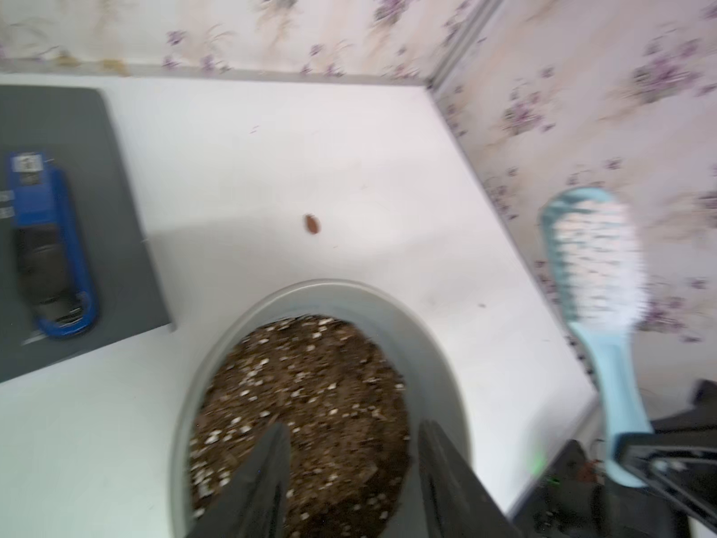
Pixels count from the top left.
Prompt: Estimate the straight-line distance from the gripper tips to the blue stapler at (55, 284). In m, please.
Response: 0.246

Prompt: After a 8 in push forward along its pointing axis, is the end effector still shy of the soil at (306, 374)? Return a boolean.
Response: False

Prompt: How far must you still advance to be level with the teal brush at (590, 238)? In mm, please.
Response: 76

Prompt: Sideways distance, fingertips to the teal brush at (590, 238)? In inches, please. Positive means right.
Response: 4.6

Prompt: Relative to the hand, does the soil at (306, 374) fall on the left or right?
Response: left

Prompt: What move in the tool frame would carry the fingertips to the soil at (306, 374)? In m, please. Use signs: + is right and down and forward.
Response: -0.042, 0.104, 0.126

